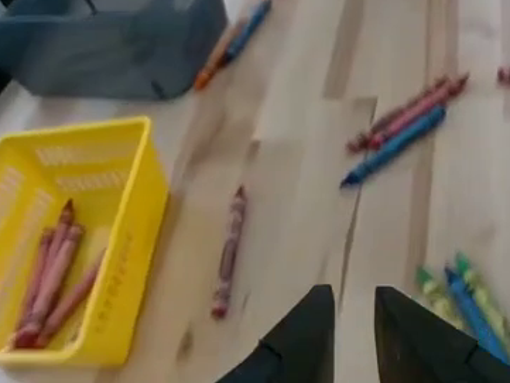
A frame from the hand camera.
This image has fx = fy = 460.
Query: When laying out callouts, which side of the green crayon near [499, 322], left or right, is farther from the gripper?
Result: Right
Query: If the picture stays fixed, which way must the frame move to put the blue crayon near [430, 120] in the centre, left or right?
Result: Right
